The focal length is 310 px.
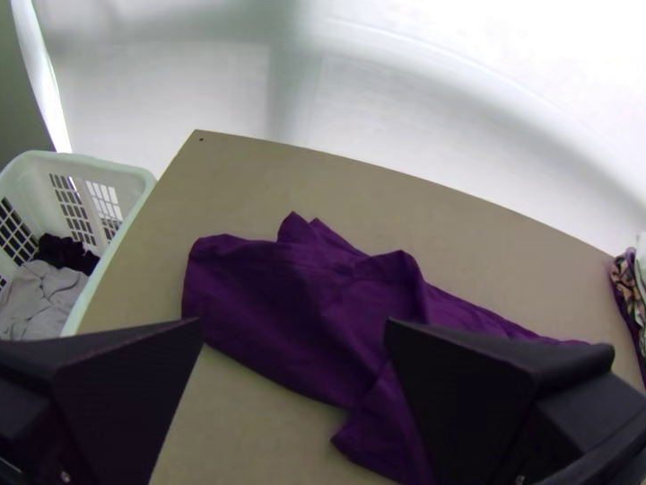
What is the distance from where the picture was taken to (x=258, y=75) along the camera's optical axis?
0.443 metres

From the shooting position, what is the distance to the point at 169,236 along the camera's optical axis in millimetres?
338

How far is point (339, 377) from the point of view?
0.857 ft

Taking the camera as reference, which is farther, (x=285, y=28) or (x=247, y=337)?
(x=285, y=28)

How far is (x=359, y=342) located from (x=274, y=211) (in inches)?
7.87

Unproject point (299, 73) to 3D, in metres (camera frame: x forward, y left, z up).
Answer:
(0.438, 0.032, 0.268)

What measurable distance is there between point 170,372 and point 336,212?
1.134 feet

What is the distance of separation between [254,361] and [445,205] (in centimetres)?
36.6

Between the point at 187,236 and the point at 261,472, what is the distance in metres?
0.272

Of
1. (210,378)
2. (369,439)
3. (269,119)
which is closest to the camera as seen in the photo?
(369,439)

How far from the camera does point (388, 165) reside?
1.865 feet

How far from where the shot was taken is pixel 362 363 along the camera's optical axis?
260 mm

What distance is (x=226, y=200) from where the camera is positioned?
0.386m

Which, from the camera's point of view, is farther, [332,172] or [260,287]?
[332,172]

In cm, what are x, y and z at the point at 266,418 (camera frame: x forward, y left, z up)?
(24.7, 4.8, -16.1)

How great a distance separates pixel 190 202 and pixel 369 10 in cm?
36.8

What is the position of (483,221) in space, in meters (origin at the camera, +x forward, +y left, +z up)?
(0.461, -0.265, 0.035)

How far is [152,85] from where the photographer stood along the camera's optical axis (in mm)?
446

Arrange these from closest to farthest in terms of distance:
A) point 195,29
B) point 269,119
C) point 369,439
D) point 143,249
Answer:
point 369,439
point 143,249
point 195,29
point 269,119

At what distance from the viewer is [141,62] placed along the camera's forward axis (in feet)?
1.330

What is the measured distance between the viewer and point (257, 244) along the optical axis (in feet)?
0.957

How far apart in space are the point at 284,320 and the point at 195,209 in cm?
19.4

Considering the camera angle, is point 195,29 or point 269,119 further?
point 269,119
